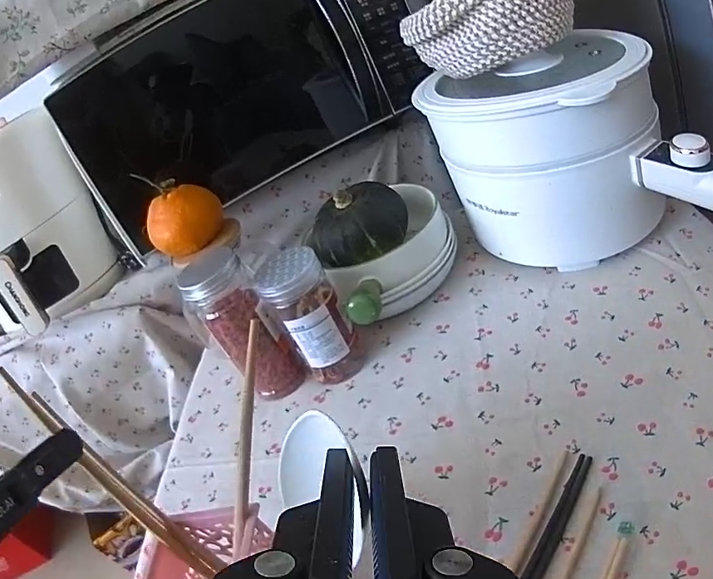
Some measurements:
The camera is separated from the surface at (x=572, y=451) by 31.8 centimeters.
